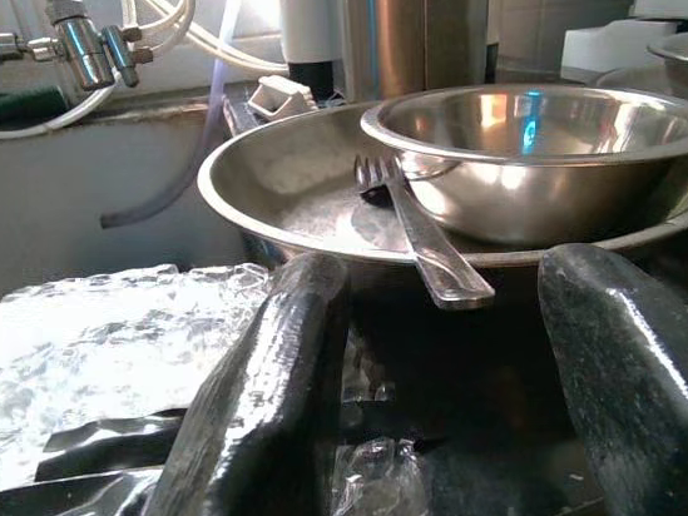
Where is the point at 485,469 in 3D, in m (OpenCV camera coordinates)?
(0.030, 0.045, 0.105)

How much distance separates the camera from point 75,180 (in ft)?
1.684

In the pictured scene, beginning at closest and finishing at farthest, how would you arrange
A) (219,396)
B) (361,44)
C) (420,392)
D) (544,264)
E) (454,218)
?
(219,396)
(544,264)
(420,392)
(454,218)
(361,44)

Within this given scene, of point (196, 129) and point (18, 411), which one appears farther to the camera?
point (196, 129)

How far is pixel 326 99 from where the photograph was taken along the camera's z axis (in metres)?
0.426

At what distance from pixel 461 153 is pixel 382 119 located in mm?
58

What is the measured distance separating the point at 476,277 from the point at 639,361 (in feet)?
0.181

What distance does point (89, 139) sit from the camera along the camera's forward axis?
50.0 centimetres

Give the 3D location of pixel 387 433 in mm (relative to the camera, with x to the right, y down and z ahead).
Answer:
(9, 38, 107)

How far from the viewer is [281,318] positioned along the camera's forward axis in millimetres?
70

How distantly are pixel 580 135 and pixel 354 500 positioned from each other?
18.0 centimetres

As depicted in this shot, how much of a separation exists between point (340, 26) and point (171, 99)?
0.237 metres

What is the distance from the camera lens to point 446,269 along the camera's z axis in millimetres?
121

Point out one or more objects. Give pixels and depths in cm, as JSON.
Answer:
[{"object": "fork", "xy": [414, 231], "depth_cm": 14.4}, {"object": "steel plate", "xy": [277, 174], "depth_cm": 23.3}]

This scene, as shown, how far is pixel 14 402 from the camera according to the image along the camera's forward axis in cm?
10.7

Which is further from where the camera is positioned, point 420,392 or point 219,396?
point 420,392

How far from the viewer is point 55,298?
135 millimetres

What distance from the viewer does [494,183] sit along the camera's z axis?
0.162 m
